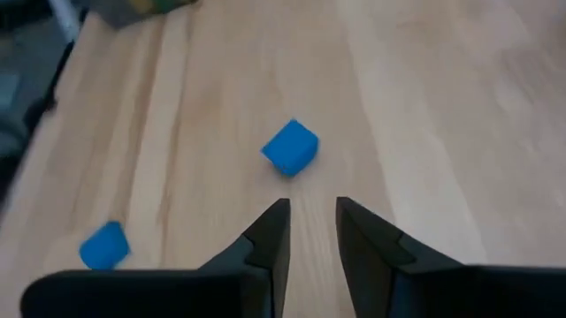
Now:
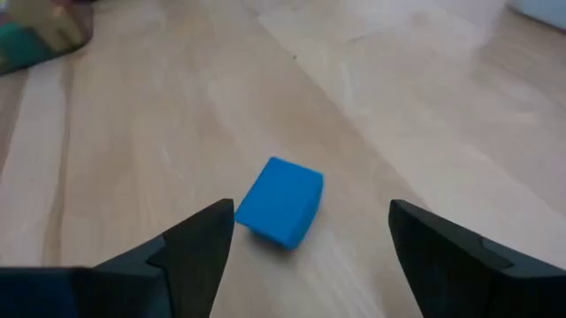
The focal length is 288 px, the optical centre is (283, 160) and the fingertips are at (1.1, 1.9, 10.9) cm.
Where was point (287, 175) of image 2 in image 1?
[297, 132]
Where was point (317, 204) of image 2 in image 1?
[313, 154]
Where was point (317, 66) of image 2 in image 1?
[360, 44]
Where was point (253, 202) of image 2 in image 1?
[275, 146]
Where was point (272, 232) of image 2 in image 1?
[282, 166]
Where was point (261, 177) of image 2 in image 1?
[282, 131]
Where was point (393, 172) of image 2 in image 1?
[371, 139]
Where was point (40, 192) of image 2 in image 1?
[168, 113]
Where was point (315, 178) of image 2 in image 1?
[313, 139]
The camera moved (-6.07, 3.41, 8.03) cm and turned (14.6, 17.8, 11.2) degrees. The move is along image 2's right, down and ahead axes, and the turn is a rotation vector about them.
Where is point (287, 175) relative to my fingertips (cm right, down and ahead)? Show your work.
In image 1: (297, 132)
Lens distortion: small
Corrected for the turn = (297, 132) rotated by (-14.6, -17.8, -11.2) degrees = (207, 213)
Disparity in x = 207 - 287 = -80 px
Pixels from centre = 207 - 283 = -76 px
Depth = (focal length * move right - pixels from centre * move ahead) / disparity = (288 * (-6.07) - (-76) * 8.03) / (-80) = (-1748.16 - (-610.28)) / (-80) = -1137.88 / (-80) = 14.2 cm
Right of the camera = (x - centre x) * depth / focal length = (287 - 283) * 14.2 / 288 = 0.2 cm
Down from the camera = (y - centre y) * depth / focal length = (175 - 160) * 14.2 / 288 = 0.7 cm
From the fingertips = (right, down, depth) - fingertips = (0.2, 0.7, 14.2) - (1.1, 1.9, 10.9) = (-0.9, -1.2, 3.3) cm
Would closing now pinch that exact spot? no
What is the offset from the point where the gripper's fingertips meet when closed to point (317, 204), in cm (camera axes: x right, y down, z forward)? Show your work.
In image 1: (313, 154)
Lens distortion: small
Corrected for the turn = (313, 154) rotated by (-14.6, -17.8, -11.2) degrees = (228, 232)
Disparity in x = 228 - 317 = -89 px
Pixels from centre = 228 - 283 = -55 px
Depth = (focal length * move right - pixels from centre * move ahead) / disparity = (288 * (-6.07) - (-55) * 8.03) / (-89) = (-1748.16 - (-441.65)) / (-89) = -1306.51 / (-89) = 14.7 cm
Right of the camera = (x - centre x) * depth / focal length = (317 - 283) * 14.7 / 288 = 1.7 cm
Down from the camera = (y - centre y) * depth / focal length = (204 - 160) * 14.7 / 288 = 2.2 cm
From the fingertips = (right, down, depth) - fingertips = (1.7, 2.2, 14.7) - (1.1, 1.9, 10.9) = (0.6, 0.3, 3.8) cm
Would closing now pinch that exact spot? no
